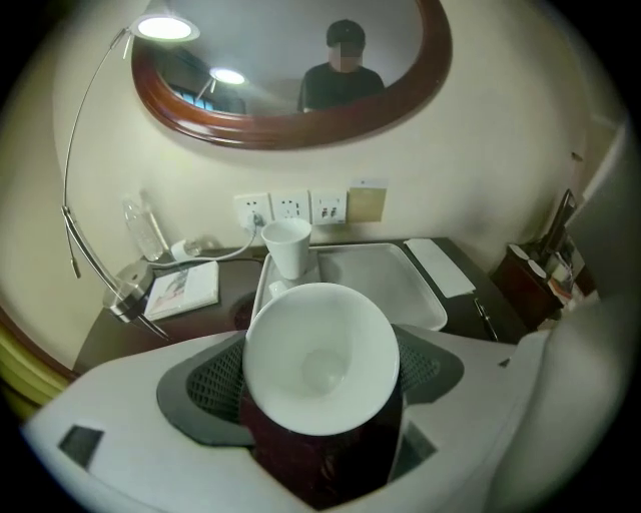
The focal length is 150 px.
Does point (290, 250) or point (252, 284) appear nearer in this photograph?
point (290, 250)

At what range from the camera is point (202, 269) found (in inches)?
12.20

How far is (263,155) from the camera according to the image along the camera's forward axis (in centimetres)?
29.0

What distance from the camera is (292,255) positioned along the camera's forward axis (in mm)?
241

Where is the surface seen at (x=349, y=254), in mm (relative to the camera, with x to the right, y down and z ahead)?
(75, 2, 352)

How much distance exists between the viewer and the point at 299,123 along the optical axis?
242 mm

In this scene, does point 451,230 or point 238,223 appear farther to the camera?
point 451,230

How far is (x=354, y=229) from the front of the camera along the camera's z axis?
1.371ft

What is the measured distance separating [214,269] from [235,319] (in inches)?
5.77

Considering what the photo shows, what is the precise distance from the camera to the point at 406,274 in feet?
0.99

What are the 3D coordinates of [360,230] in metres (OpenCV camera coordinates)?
(0.123, -0.066, 0.422)

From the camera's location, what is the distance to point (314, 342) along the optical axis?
9.5 centimetres

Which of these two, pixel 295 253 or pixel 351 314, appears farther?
pixel 295 253

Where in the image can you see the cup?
(321, 356)

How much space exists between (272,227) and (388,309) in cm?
25.0

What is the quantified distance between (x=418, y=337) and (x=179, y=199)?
0.53m

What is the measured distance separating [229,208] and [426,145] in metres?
0.53

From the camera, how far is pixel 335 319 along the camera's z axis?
0.10m
